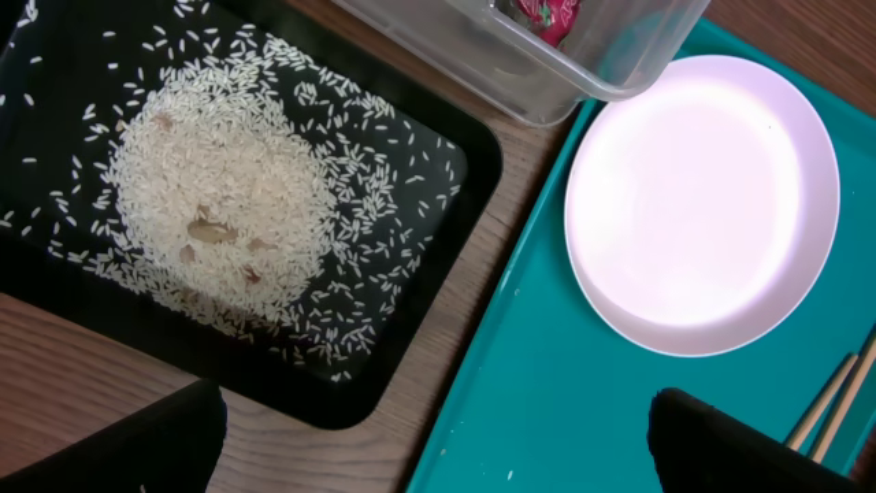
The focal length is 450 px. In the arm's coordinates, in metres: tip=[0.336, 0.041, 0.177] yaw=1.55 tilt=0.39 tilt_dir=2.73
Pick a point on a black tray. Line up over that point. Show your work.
Black tray: at (472, 206)
Going straight down, the gripper lands at: (392, 273)
Error right in the picture ~ 0.046 m
Error up in the picture ~ 0.042 m
Picture right, in the arm's axes = (cos(yaw), sin(yaw)) = (cos(1.55), sin(1.55)) = (0.021, 1.000)
Picture up, in the arm's axes = (-sin(yaw), cos(yaw)) = (-1.000, 0.021)
Move = error right * picture right + error up * picture up = 0.046 * (0.021, 1.000) + 0.042 * (-1.000, 0.021) = (-0.041, 0.047) m
New position = tip + move = (0.336, 0.041) + (-0.041, 0.047) = (0.295, 0.088) m
Length of the move = sqrt((-0.041)**2 + 0.047**2) = 0.062 m
Already lined up (within 0.02 m)? 0.062 >= 0.02, so no
